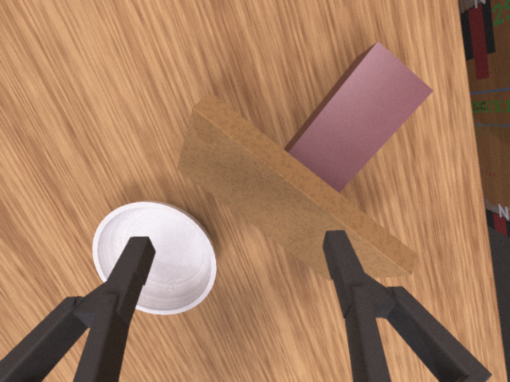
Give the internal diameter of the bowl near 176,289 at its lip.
~101 millimeters.
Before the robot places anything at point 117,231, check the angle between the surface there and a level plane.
~53 degrees.
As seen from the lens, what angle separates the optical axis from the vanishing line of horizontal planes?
~73 degrees.
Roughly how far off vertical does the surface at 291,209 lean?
~46 degrees.
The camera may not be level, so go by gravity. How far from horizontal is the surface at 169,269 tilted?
~0 degrees.
